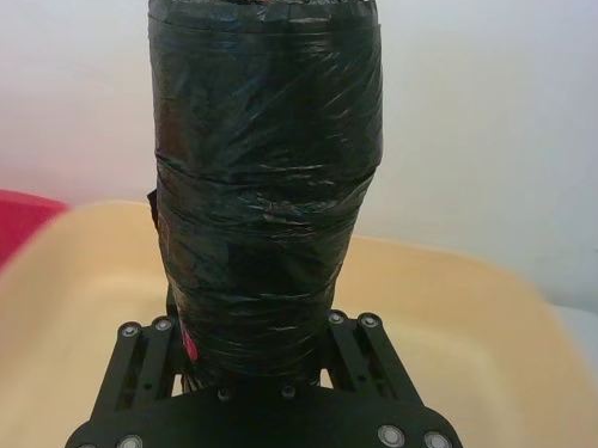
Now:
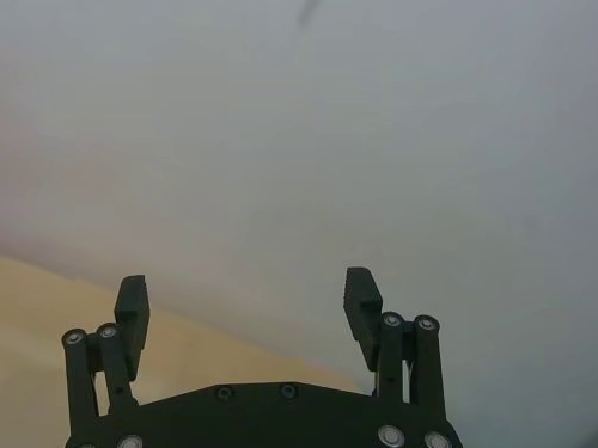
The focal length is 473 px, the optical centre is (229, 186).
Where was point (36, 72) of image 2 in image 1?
[111, 25]
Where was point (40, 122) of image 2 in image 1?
[122, 74]
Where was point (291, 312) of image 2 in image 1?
[398, 214]
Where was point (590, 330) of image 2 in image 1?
out of view
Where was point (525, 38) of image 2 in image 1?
out of view
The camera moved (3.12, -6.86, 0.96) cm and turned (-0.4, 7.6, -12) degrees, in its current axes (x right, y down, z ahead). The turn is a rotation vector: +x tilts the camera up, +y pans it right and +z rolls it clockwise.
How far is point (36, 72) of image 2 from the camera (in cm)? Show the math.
Same point in image 1: (111, 25)
Lens distortion: small
With the camera's turn undone = (111, 25) rotated by (0.4, -7.6, 12) degrees = (80, -14)
Parallax in y = -14 - 72 = -86 px
Pixels from centre = -14 - 186 = -200 px
Depth = (focal length * move down - pixels from centre * move ahead) / parallax = (473 * (-6.86) - (-200) * 0.96) / (-86) = (-3244.78 - (-192)) / (-86) = -3052.78 / (-86) = 35.5 cm
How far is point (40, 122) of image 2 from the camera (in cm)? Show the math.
Same point in image 1: (122, 74)
Lens distortion: small
With the camera's turn undone = (122, 74) rotated by (0.4, -7.6, 12) degrees = (81, 39)
Parallax in y = 39 - 122 = -83 px
Pixels from centre = 39 - 186 = -147 px
Depth = (focal length * move down - pixels from centre * move ahead) / parallax = (473 * (-6.86) - (-147) * 0.96) / (-83) = (-3244.78 - (-141.12)) / (-83) = -3103.66 / (-83) = 37.4 cm
